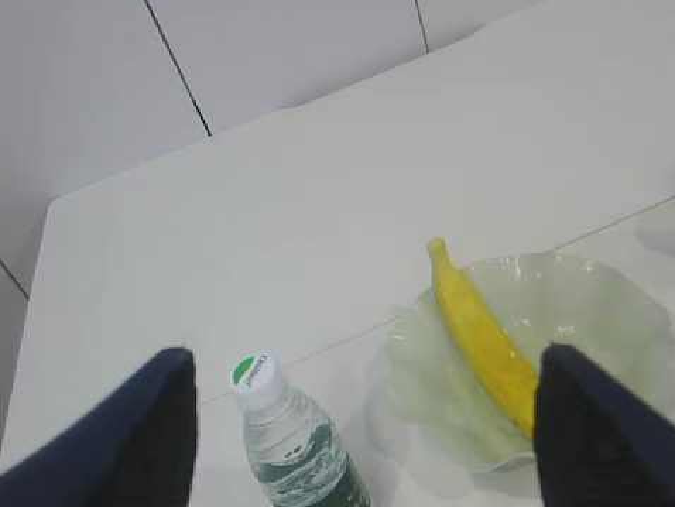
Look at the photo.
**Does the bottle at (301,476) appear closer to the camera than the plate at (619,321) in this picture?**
yes

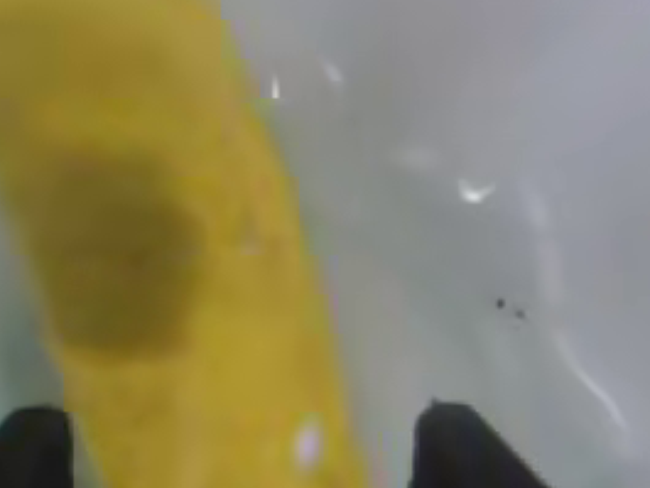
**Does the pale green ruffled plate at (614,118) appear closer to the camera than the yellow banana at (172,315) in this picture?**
no

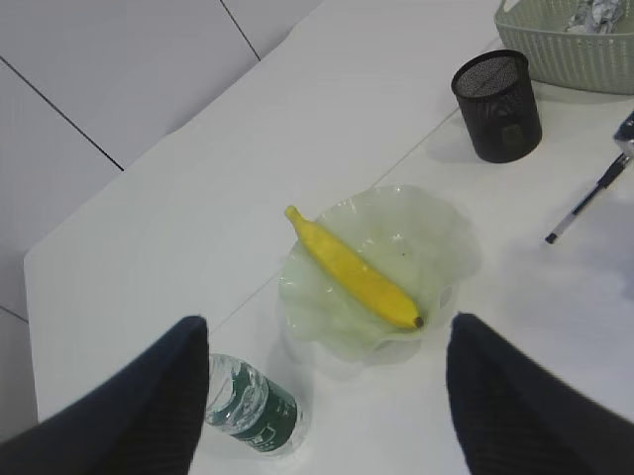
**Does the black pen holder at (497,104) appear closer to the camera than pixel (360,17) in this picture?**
yes

